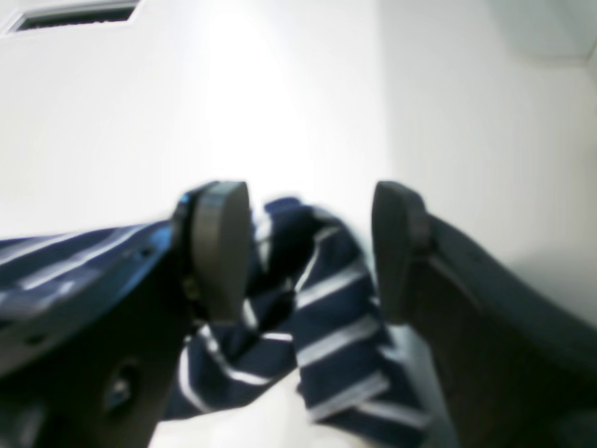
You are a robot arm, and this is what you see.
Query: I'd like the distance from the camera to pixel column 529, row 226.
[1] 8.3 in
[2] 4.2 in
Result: [1] 8.3 in
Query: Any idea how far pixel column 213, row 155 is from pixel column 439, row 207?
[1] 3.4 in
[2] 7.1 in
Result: [2] 7.1 in
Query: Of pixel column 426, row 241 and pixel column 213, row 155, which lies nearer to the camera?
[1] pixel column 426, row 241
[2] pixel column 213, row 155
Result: [1] pixel column 426, row 241
